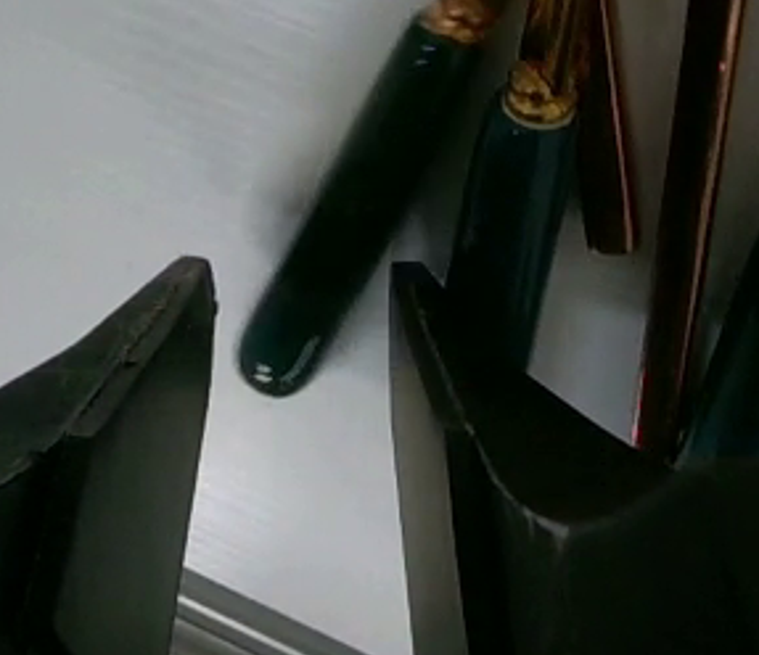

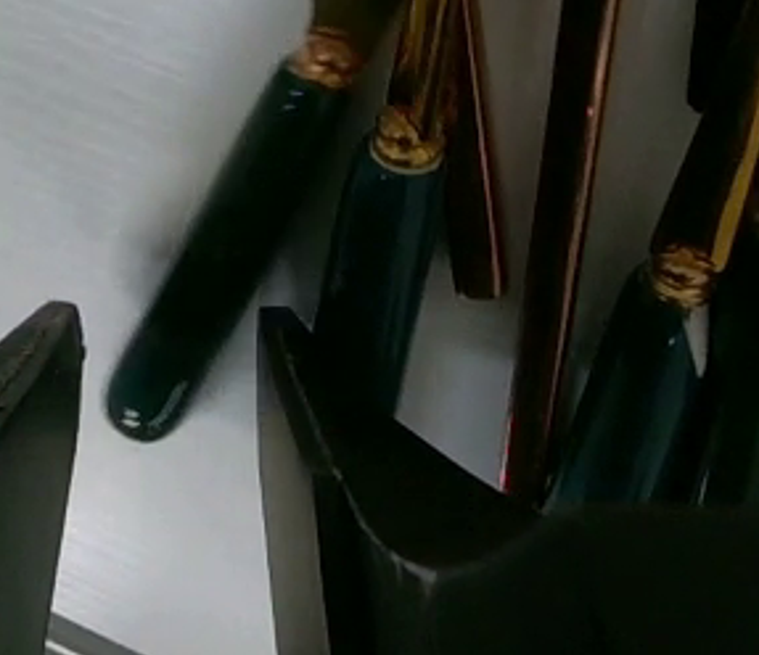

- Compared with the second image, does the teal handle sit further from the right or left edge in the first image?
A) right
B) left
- B)
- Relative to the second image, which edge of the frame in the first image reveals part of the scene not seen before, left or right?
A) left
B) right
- A)
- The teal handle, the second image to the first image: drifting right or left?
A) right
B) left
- A)
